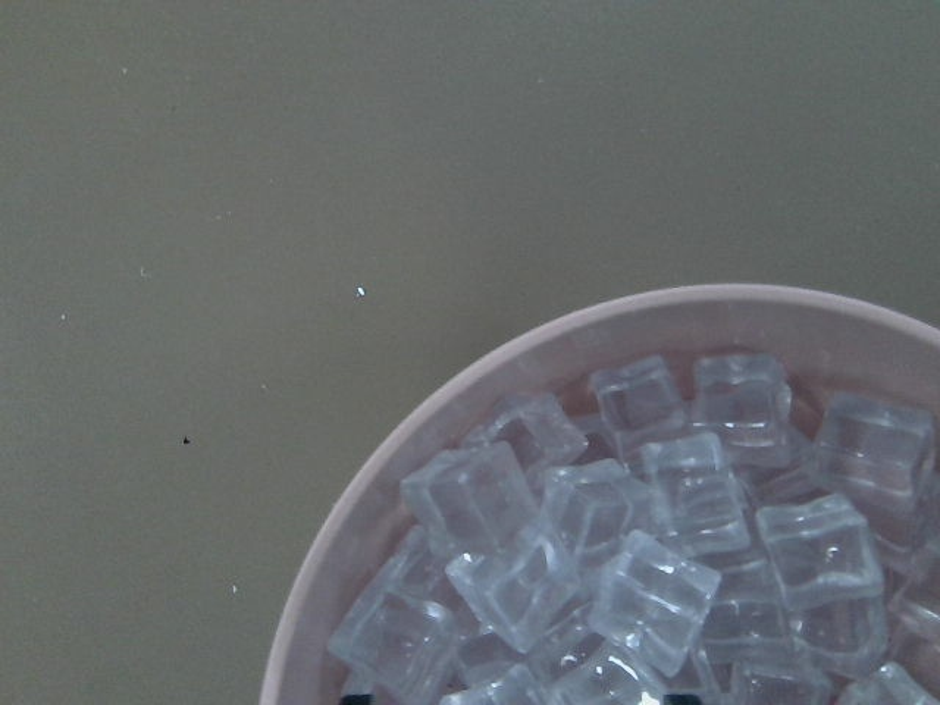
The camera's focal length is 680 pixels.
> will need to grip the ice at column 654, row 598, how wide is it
27 mm
